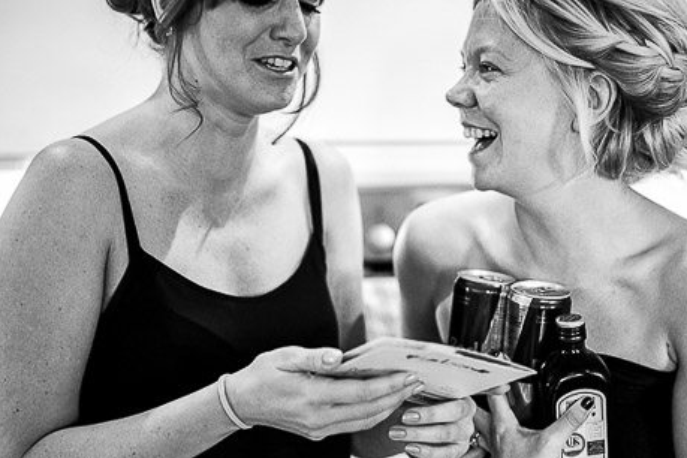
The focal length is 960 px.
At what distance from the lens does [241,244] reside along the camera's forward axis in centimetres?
109

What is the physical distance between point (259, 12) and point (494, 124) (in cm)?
28

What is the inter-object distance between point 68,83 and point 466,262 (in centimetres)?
105

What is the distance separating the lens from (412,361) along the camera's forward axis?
838 millimetres

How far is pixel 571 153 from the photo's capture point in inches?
42.5

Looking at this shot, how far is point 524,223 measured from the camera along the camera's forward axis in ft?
3.82

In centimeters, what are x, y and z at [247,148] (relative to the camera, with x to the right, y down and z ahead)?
(-11, -9, 113)

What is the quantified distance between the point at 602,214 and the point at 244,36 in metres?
0.45

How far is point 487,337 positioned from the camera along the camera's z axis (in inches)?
38.7

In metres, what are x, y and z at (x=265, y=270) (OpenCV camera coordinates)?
(-0.09, 0.05, 1.10)

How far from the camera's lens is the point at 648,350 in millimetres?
1040

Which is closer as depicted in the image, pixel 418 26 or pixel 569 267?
pixel 569 267

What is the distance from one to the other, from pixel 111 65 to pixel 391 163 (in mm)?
584

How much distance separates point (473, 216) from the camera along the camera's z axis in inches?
48.4

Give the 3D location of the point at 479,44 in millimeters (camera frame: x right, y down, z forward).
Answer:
(154, -209, 1086)

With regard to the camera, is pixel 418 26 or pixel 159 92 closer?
pixel 159 92

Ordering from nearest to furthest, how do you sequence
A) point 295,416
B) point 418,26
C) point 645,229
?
point 295,416
point 645,229
point 418,26

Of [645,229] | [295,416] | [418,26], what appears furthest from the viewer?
[418,26]

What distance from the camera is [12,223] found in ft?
3.13

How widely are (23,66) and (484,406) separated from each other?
1.25 m

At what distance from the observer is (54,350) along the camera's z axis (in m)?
0.97

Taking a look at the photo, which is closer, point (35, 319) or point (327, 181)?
point (35, 319)

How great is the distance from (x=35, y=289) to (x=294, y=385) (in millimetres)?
270
